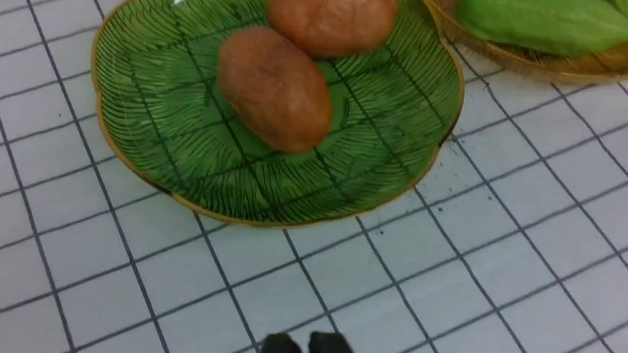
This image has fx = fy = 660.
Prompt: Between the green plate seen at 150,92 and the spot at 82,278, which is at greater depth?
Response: the green plate seen at 150,92

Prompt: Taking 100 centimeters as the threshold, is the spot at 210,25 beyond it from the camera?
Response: no

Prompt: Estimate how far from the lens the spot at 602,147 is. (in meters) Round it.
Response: 0.49 meters

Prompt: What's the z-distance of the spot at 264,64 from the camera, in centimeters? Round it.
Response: 41 centimeters

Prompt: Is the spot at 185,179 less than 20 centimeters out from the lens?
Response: no

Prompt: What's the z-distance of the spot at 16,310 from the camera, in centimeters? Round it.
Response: 38 centimeters

